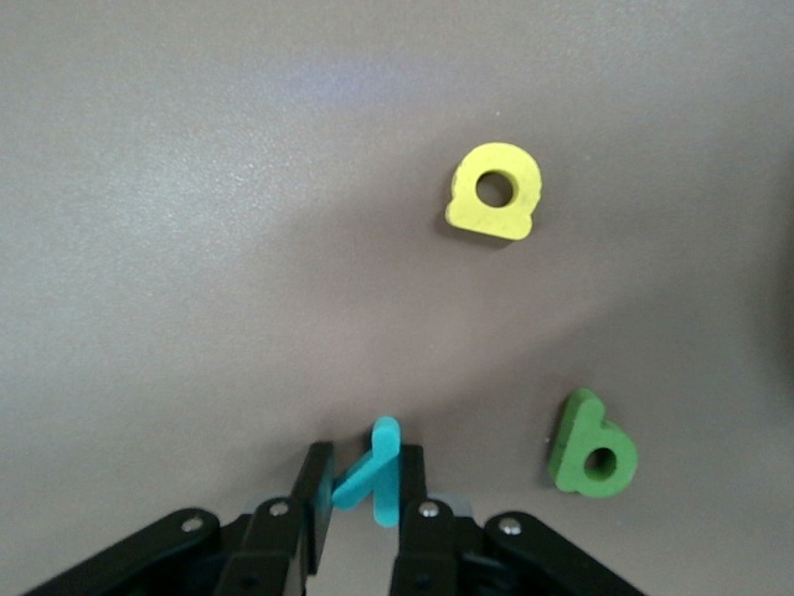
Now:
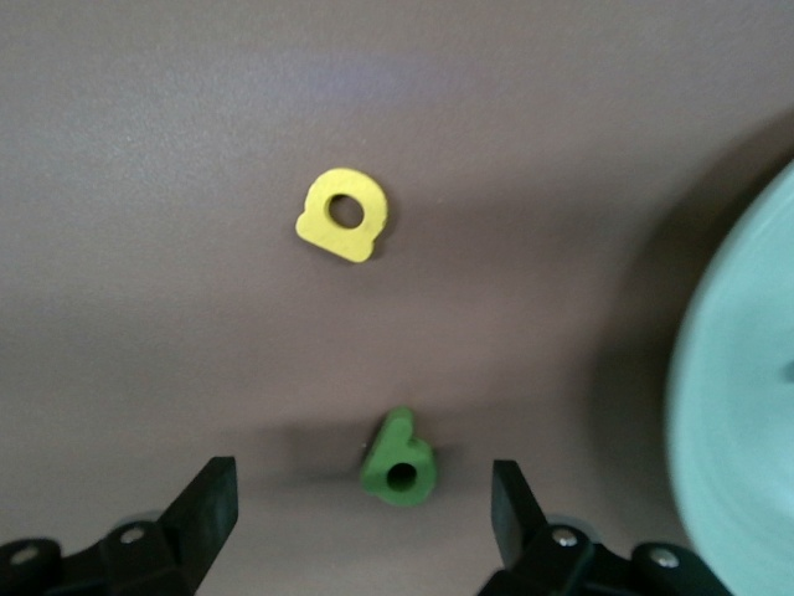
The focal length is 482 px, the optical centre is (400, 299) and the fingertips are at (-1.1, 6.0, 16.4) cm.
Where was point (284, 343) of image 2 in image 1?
[445, 346]
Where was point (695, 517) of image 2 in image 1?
out of view
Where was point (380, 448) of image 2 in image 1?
[572, 437]
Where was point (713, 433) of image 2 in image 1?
out of view
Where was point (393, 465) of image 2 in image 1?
[590, 452]
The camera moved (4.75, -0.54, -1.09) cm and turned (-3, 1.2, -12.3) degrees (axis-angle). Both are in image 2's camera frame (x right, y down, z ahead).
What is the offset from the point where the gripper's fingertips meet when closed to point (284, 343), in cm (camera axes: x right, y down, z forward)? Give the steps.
Match in image 1: (445, 346)
Lens distortion: small
Corrected for the turn = (445, 346) rotated by (3, -1.2, 12.3) degrees = (426, 328)
Shift in x = 426 - 284 = 142 px
Pixels from centre = 426 - 400 = 26 px
Depth = (focal length * move right - pixels from centre * move ahead) / shift = (482 * 4.75 - 26 * (-1.09)) / 142 = (2289.5 - (-28.34)) / 142 = 2317.84 / 142 = 16.3 cm
Right of the camera = (x - centre x) * depth / focal length = (284 - 400) * 16.3 / 482 = -3.9 cm
Down from the camera = (y - centre y) * depth / focal length = (343 - 299) * 16.3 / 482 = 1.5 cm
Offset = (right, down, depth) - fingertips = (-3.9, 1.5, 16.3) - (-1.1, 6.0, 16.4) = (-2.8, -4.5, -0.1) cm
Would the fingertips close on that exact spot? no
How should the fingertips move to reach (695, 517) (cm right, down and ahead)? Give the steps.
Match in image 1: out of view, so can't triangulate
Depth by eye ≈ 14.5 cm
Right of the camera = (x - centre x) * depth / focal length = (695 - 400) * 14.5 / 482 = 8.9 cm
Down from the camera = (y - centre y) * depth / focal length = (517 - 299) * 14.5 / 482 = 6.6 cm
Offset = (right, down, depth) - fingertips = (8.9, 6.6, 14.5) - (-1.1, 6.0, 16.4) = (10.0, 0.6, -1.9) cm
Would the fingertips close on that exact spot? no
